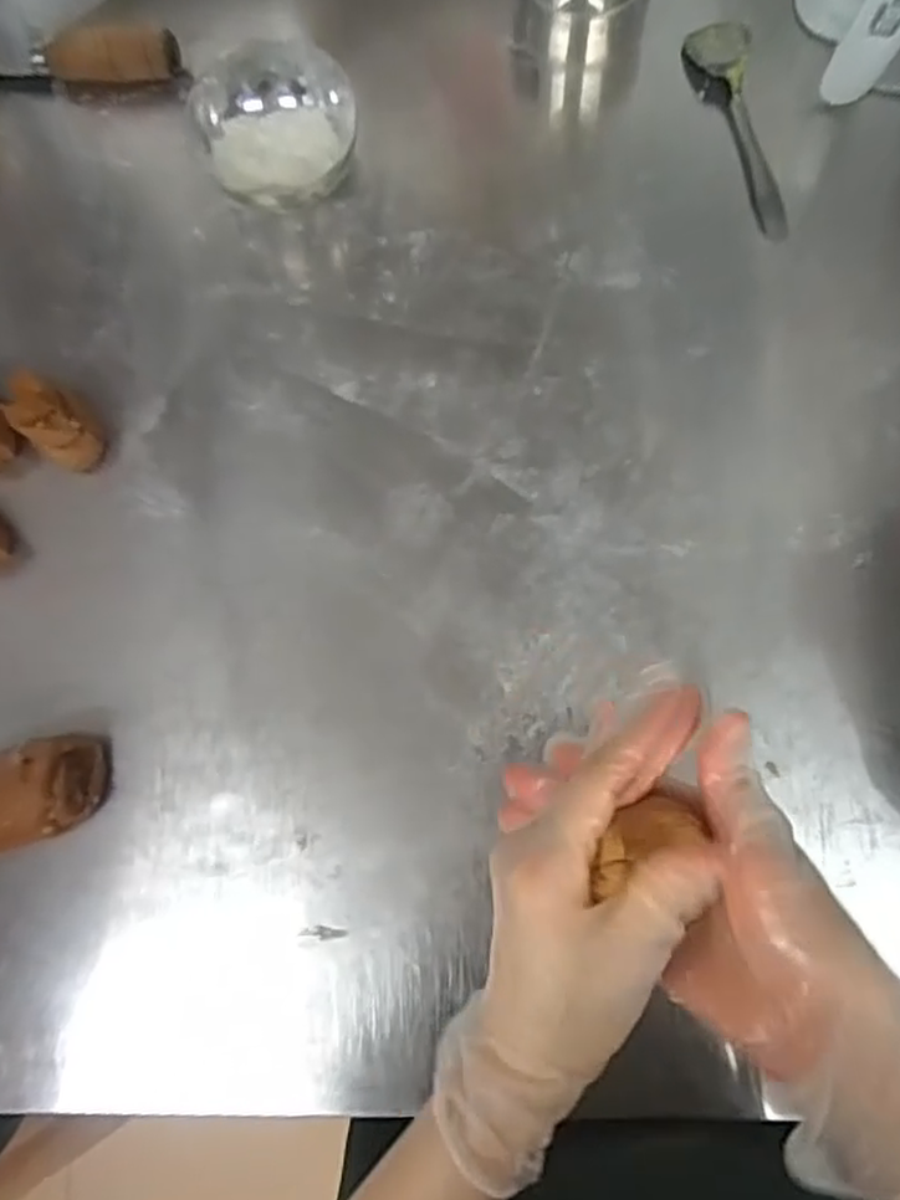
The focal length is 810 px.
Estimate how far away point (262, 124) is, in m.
0.528
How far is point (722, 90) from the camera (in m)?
0.549
